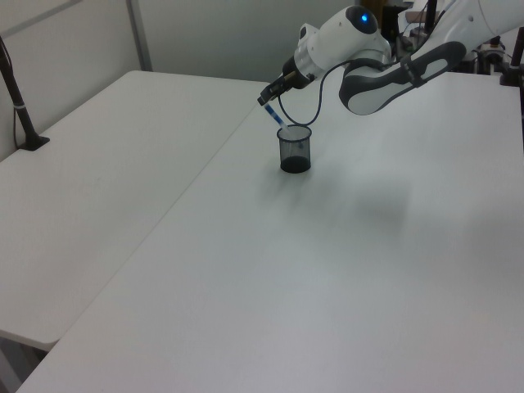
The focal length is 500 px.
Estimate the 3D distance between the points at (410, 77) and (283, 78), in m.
0.306
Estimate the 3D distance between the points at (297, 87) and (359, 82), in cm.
18.9
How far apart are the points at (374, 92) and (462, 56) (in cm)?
17.1
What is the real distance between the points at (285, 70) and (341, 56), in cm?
15.5
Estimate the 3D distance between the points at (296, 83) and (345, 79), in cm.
14.2
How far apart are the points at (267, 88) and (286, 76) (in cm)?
5.4
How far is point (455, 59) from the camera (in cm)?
92.5
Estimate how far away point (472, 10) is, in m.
0.880
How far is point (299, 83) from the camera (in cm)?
114.3
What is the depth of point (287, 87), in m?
1.184
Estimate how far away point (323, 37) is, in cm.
102.5
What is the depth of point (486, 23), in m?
0.886
